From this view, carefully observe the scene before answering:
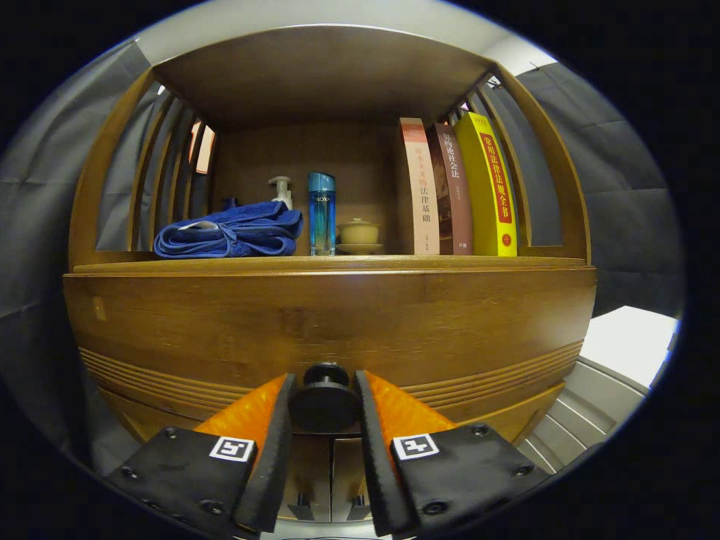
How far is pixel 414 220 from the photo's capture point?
1.216ft

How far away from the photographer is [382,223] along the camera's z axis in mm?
538

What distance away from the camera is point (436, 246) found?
37.3 cm

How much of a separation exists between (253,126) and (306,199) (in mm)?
274

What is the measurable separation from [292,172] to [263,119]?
20.1 cm

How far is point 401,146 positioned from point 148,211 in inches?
17.67

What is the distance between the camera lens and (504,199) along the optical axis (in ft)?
1.021

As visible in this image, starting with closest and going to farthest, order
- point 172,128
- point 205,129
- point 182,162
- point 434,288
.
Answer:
point 434,288, point 172,128, point 182,162, point 205,129

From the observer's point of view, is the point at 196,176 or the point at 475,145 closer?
the point at 475,145

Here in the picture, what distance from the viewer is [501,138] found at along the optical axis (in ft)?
0.973

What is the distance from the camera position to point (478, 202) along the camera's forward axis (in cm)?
35.6

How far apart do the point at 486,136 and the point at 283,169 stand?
0.428 metres

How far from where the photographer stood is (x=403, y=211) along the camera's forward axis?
447 millimetres

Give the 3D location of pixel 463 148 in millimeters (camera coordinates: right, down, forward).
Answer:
(190, -241, 353)

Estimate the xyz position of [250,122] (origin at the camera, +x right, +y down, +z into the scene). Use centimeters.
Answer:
(-25.4, -43.3, 46.4)

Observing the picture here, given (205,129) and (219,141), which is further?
(219,141)

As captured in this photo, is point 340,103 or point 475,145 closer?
point 475,145

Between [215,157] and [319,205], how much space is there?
0.315 m

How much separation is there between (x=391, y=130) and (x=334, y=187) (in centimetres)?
23.8

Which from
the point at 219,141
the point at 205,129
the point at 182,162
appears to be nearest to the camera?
the point at 182,162

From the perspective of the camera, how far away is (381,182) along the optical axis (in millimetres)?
525

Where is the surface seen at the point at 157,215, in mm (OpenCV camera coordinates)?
(-318, -107, 284)

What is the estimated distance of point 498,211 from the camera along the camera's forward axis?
31.5 cm
